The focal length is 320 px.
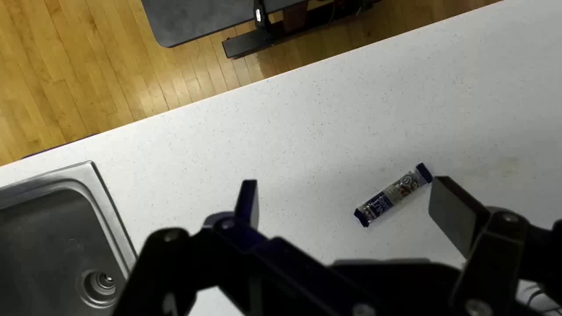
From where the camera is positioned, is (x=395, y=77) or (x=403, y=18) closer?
(x=395, y=77)

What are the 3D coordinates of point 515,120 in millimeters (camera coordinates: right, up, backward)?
(429, 62, -595)

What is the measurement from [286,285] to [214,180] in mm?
574

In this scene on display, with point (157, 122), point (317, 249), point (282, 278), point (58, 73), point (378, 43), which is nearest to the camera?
point (282, 278)

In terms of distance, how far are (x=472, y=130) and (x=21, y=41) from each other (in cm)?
180.9

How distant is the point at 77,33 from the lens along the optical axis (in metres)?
1.428

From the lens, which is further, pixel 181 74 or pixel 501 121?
pixel 181 74

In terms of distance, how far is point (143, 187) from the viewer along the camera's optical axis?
2.120 feet

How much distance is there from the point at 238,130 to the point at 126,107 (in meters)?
1.094

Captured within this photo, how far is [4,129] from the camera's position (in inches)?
59.98

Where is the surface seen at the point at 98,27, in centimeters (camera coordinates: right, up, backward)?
(-82.3, 56.3, -142.0)

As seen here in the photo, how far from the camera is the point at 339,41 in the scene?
1395 millimetres

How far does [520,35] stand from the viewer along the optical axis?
1.856 ft

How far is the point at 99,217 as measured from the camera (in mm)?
662

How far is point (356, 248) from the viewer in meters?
0.657

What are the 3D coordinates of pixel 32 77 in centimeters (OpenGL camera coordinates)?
(-115.3, 35.6, -147.2)

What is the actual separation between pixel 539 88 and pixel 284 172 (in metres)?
0.491

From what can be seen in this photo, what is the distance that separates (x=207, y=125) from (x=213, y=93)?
2.916 feet

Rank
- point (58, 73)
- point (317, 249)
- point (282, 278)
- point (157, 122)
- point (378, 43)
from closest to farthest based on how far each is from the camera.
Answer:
point (282, 278)
point (378, 43)
point (157, 122)
point (317, 249)
point (58, 73)

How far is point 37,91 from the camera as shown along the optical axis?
148.3cm

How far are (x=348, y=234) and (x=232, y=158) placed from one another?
280 mm

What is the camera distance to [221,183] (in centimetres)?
63.9
